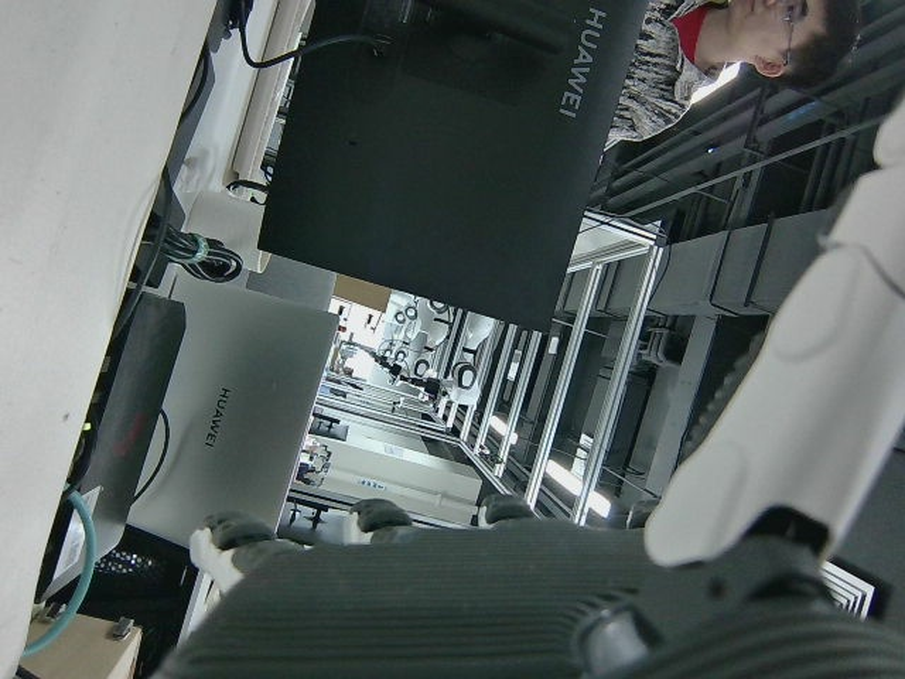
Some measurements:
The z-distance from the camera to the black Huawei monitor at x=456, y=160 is 25.6 inches.
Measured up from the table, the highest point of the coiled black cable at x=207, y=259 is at 0.9 inches.
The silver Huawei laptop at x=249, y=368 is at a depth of 29.8 inches.
